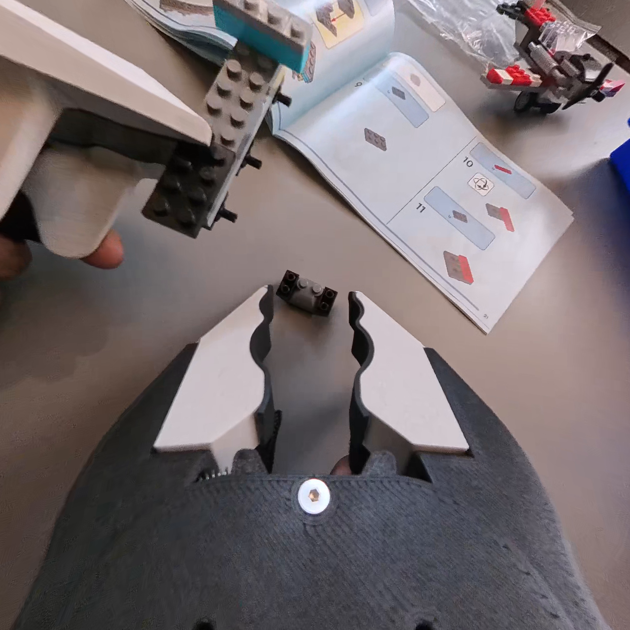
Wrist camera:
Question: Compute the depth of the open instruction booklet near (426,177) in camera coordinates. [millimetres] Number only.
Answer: 191

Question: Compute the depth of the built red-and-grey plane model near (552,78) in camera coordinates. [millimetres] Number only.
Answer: 195

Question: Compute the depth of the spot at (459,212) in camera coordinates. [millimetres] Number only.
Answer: 188

